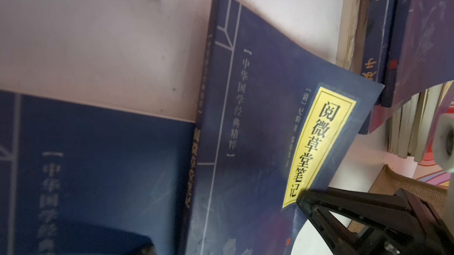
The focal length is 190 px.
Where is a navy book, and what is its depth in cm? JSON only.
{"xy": [378, 61], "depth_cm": 15.3}
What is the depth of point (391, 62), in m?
0.16
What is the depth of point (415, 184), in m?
0.34
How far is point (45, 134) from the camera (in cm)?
6.3
